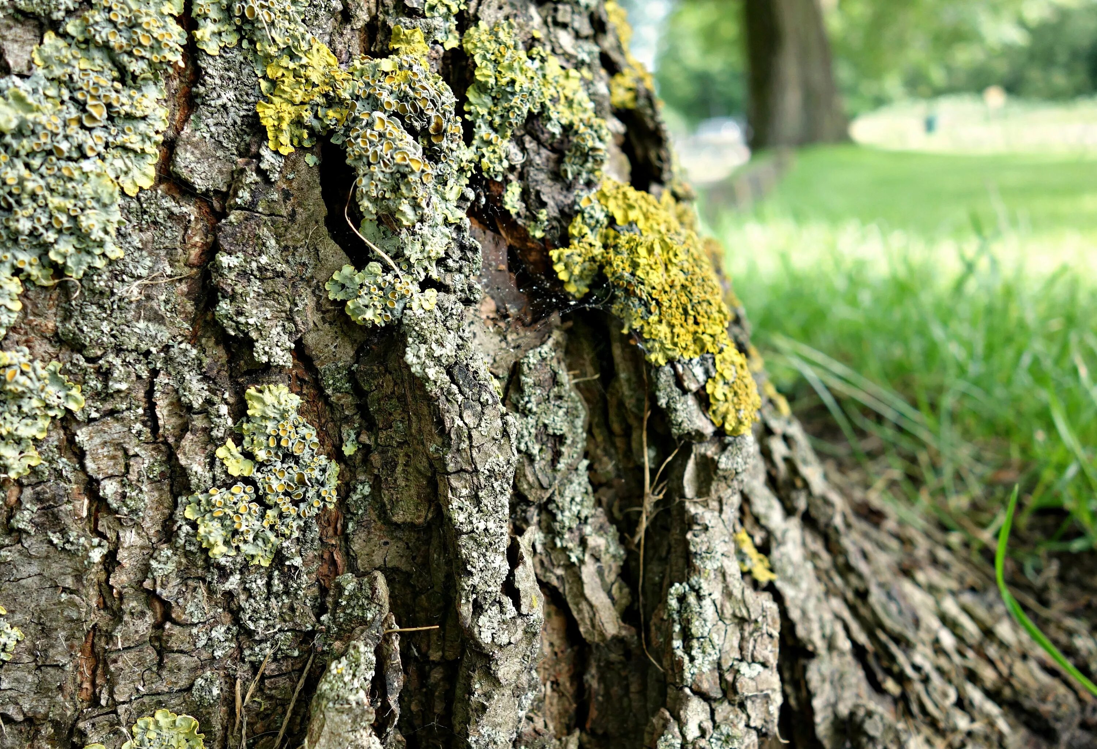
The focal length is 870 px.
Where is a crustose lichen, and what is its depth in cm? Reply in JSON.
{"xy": [270, 479], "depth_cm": 30.3}
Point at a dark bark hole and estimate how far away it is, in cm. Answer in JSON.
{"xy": [339, 202], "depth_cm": 30.9}
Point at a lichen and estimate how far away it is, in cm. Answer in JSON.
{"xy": [660, 289], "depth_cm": 35.5}
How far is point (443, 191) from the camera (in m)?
0.31
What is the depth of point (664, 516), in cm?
36.8
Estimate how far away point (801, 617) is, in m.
0.39
